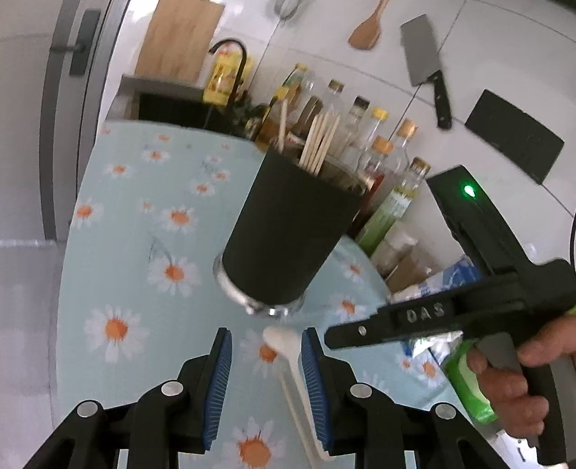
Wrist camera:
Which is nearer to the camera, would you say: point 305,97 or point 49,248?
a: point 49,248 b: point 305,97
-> b
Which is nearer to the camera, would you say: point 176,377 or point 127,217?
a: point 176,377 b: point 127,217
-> a
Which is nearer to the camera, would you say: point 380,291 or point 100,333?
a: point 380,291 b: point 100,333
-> b
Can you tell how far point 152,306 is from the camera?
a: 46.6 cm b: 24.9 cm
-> b
